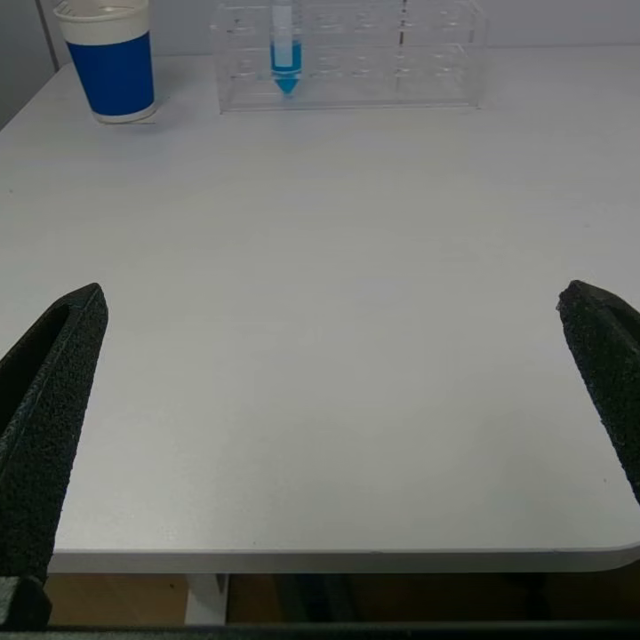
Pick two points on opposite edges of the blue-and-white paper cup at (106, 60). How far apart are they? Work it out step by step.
Real size ≈ 6.8 cm
Endpoints: (73, 62), (151, 58)
Size in the image = √((151 - 73)² + (62 - 58)²) = 78 px
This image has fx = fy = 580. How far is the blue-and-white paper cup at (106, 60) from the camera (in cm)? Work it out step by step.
Distance = focal length × real size / size in the image = 580 × 6.8 / 78 = 50.6 cm
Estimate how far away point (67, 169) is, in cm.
47.3
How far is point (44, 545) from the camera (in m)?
0.088
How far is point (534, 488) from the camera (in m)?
0.237
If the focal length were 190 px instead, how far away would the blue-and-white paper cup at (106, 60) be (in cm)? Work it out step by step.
Distance = focal length × real size / size in the image = 190 × 6.8 / 78 = 16.6 cm
